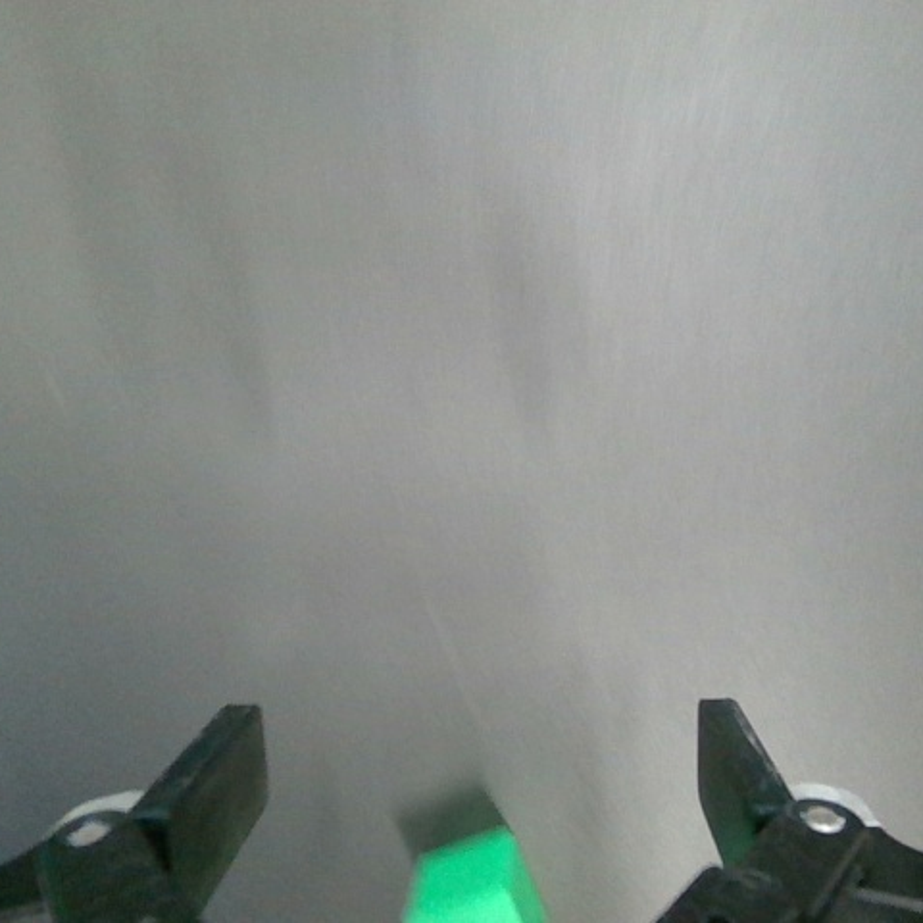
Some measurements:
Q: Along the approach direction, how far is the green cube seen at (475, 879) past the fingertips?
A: 8.0 cm or so.
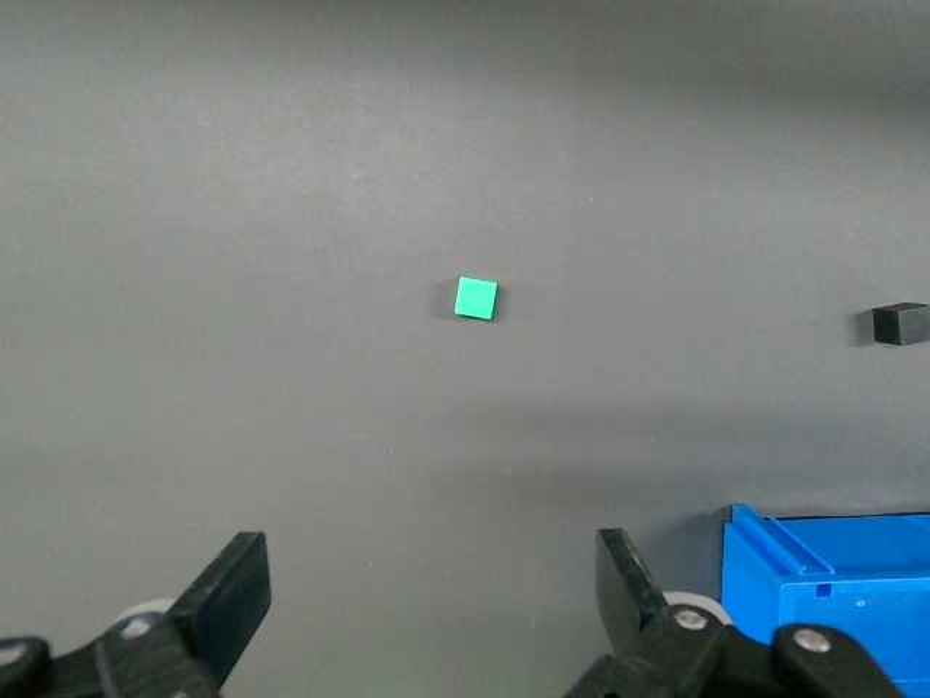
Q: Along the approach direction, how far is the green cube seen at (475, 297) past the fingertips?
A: 38.9 cm or so.
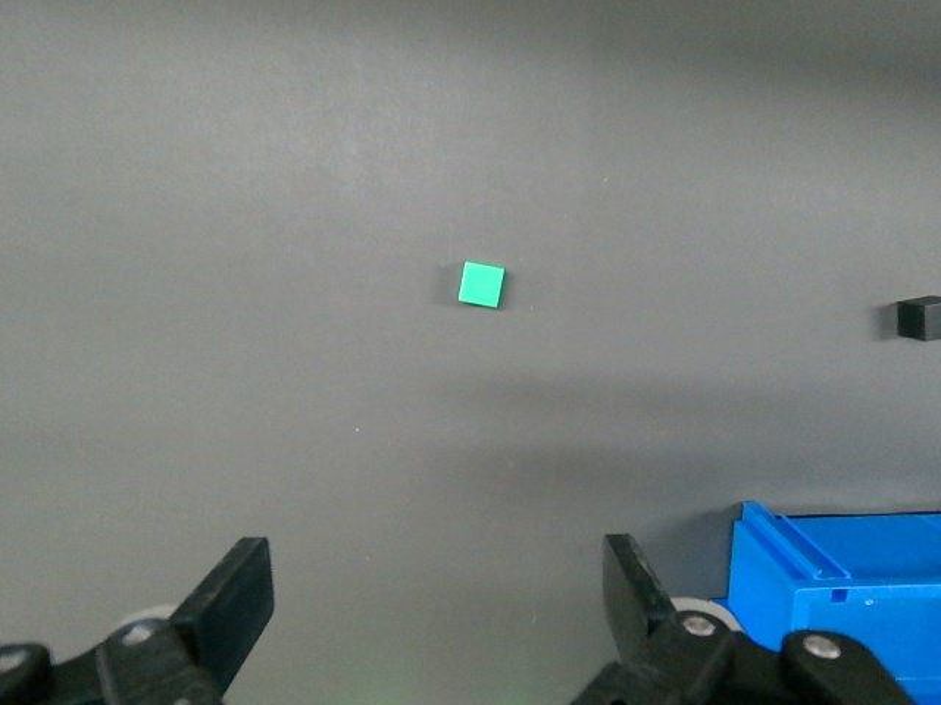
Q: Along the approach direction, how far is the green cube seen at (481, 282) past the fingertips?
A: 36.2 cm or so.
